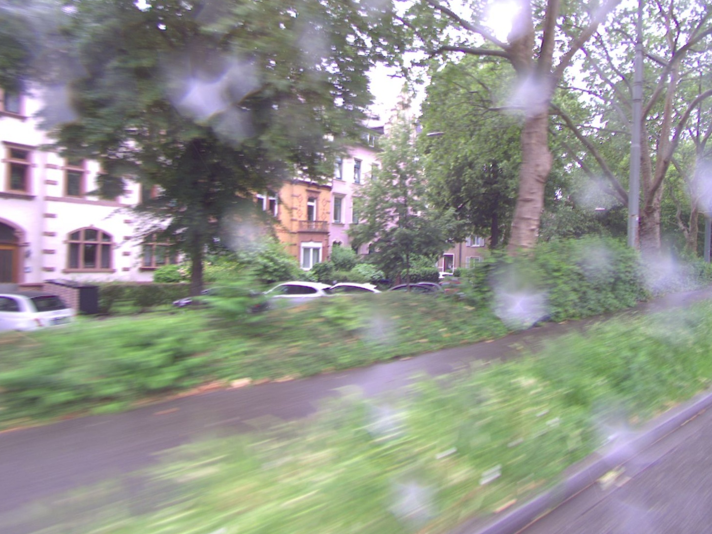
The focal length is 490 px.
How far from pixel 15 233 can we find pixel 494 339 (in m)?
24.6

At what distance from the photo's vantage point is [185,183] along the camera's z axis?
46.7ft

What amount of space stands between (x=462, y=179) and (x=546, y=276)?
20.9 metres

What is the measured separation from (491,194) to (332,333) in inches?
1061

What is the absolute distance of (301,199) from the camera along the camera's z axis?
123 ft

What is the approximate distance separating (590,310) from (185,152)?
502 inches

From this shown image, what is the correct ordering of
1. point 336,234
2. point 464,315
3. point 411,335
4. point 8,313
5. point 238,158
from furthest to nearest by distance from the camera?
point 336,234 → point 238,158 → point 8,313 → point 464,315 → point 411,335

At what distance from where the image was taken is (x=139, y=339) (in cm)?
486

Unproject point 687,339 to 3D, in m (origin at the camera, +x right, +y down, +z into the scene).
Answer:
(4.47, 0.94, 6.47)

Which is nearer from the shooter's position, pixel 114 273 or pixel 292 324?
pixel 292 324

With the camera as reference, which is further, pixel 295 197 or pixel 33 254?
pixel 295 197

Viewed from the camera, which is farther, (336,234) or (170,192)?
(336,234)

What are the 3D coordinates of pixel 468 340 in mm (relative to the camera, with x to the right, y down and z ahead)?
(1844, 1156, 7953)

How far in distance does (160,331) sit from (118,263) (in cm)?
2494

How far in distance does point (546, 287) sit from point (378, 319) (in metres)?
4.97

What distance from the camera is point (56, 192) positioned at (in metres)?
24.9

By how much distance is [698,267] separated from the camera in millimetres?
23470

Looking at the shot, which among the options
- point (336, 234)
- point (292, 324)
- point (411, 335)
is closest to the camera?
point (292, 324)

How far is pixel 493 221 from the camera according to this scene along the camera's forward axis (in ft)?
112

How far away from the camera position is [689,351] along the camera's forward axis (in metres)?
6.12

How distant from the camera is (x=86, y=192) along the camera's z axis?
14.6m

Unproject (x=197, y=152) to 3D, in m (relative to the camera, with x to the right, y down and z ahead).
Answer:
(-5.28, -3.68, 16.47)

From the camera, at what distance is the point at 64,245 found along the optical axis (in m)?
25.2
